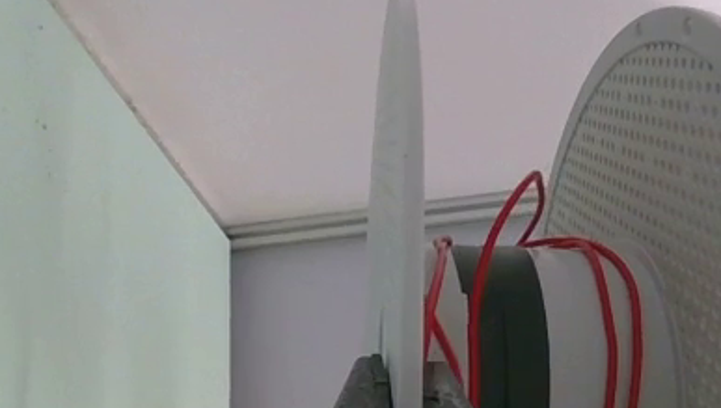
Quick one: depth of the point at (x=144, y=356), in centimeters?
Roughly 72.3 cm.

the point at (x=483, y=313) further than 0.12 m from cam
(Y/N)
Y

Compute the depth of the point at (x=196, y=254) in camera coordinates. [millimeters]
904 mm.

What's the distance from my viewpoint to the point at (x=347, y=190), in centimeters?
Approximately 100.1 cm.

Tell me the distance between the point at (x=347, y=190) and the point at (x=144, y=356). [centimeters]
Straight line: 36.3 cm.

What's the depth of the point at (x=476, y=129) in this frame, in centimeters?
It's roughly 89.5 cm from the lens.

